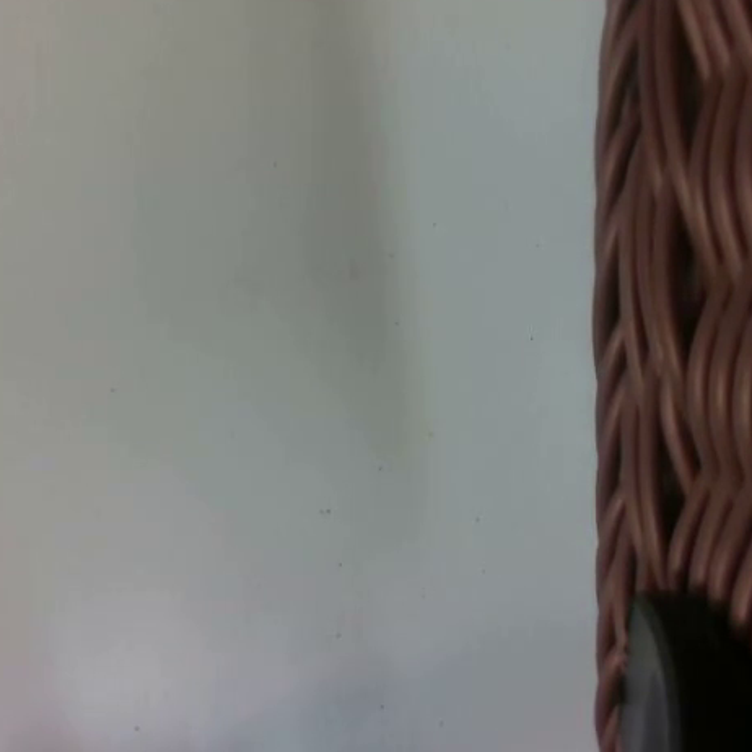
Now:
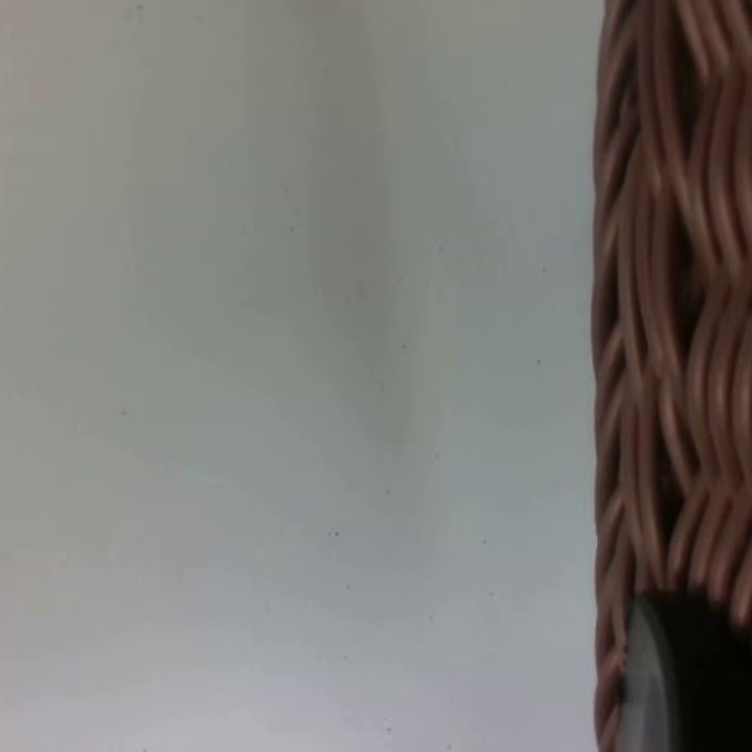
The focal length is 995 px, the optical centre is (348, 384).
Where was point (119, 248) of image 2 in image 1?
[110, 227]
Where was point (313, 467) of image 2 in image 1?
[307, 449]
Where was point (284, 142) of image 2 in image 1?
[276, 120]
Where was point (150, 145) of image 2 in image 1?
[141, 123]
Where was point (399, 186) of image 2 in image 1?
[393, 164]
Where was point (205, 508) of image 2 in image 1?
[199, 490]
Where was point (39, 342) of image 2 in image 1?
[30, 323]
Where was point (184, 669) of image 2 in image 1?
[179, 651]
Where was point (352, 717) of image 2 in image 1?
[347, 697]
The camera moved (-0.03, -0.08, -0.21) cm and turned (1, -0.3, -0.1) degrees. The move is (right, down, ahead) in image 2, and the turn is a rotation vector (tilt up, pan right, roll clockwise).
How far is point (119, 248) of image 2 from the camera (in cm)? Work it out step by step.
Match in image 1: (110, 227)
Lens distortion: small
With the camera's turn undone = (110, 227) rotated by (-1, 0.3, 0.1) degrees = (116, 245)
Disparity in x = 116 - 119 = -3 px, too small to triangulate
Depth by eye ≈ 32.0 cm
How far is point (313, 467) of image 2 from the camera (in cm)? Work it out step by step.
Match in image 1: (307, 449)
Lens distortion: small
With the camera's turn undone = (307, 449) rotated by (-1, 0.3, 0.1) degrees = (312, 466)
Disparity in x = 312 - 313 = -1 px, too small to triangulate
Depth by eye ≈ 34.7 cm
